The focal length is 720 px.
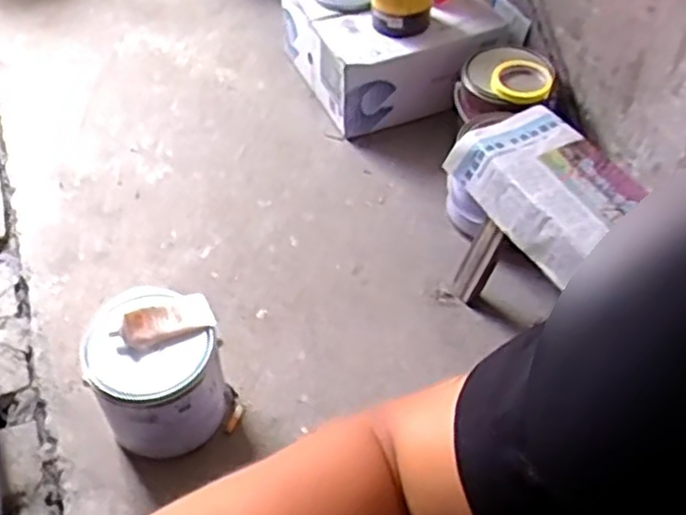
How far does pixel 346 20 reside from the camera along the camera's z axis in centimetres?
130.7

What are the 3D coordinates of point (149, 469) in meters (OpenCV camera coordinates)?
(-0.248, 0.272, 0.921)

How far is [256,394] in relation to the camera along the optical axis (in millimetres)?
996

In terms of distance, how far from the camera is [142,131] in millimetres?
1389

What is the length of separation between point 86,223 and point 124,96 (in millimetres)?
359

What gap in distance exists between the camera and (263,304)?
1100 millimetres

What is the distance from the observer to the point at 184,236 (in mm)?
1188

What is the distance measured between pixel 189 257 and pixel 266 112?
0.390 m

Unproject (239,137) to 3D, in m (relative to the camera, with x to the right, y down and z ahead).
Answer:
(-0.195, -0.227, 1.351)

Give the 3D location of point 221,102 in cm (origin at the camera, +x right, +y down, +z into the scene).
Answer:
(-24.5, -31.2, 144.8)

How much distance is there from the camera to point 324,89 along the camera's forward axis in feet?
4.524

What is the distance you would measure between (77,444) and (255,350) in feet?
0.877

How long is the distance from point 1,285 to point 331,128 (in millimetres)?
639

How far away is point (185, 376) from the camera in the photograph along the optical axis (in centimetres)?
82.8

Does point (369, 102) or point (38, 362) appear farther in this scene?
point (369, 102)

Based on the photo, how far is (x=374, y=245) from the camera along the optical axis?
1.156 metres

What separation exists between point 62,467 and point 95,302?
0.264 meters

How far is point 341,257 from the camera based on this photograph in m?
1.143

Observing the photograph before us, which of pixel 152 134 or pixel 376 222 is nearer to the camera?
pixel 376 222

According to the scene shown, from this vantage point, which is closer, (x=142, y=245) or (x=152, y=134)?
(x=142, y=245)

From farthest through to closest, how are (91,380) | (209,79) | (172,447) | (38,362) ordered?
(209,79), (38,362), (172,447), (91,380)

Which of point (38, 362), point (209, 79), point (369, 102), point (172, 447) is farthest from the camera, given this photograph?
point (209, 79)

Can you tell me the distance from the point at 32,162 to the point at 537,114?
88.7 cm
